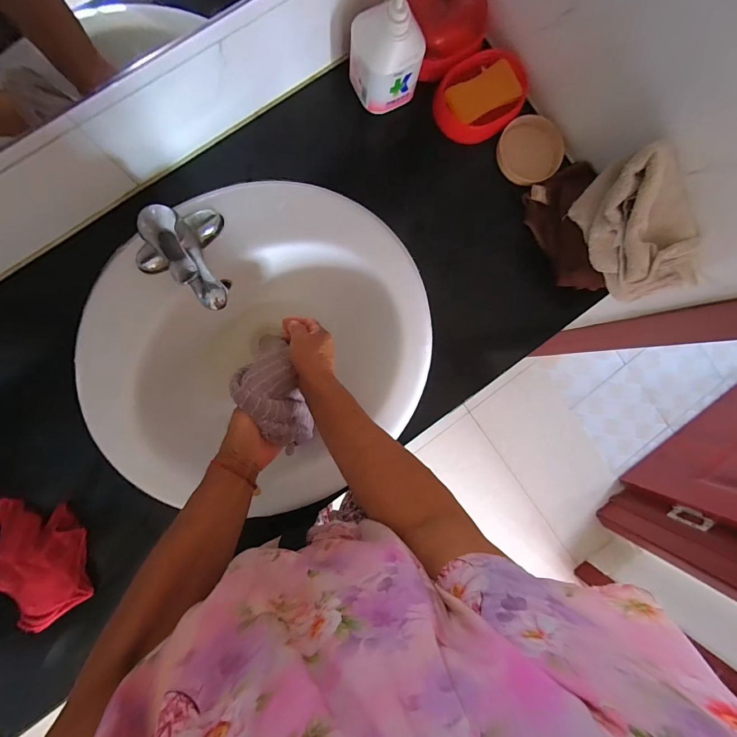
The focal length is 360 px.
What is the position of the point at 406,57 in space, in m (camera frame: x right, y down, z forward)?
(0.047, -0.389, 0.449)

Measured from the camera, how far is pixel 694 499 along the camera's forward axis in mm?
1152

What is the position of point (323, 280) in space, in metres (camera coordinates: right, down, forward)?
(-0.070, -0.135, 0.555)

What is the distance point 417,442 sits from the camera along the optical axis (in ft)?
4.63

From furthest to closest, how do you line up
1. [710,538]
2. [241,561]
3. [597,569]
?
[597,569]
[710,538]
[241,561]

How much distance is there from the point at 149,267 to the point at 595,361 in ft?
5.05

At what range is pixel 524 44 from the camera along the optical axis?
0.53 metres

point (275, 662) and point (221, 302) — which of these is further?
point (221, 302)

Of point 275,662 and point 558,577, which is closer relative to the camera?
point 275,662

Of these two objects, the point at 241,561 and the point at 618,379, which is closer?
the point at 241,561

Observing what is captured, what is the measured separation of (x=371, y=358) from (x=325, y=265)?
158 mm

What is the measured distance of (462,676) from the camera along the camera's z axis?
0.19 metres

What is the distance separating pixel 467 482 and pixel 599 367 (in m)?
0.70

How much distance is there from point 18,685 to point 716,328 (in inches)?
58.37

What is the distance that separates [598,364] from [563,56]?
120.5 cm

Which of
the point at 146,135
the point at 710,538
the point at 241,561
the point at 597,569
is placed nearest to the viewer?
the point at 241,561

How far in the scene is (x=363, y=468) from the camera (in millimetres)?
381

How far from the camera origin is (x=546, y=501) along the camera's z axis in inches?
53.80

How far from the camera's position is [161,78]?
39.4 cm

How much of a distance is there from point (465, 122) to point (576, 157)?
0.612ft

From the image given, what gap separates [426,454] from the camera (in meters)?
1.42

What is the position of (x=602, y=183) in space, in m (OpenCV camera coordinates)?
(0.301, -0.238, 0.462)

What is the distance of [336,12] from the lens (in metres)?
0.47
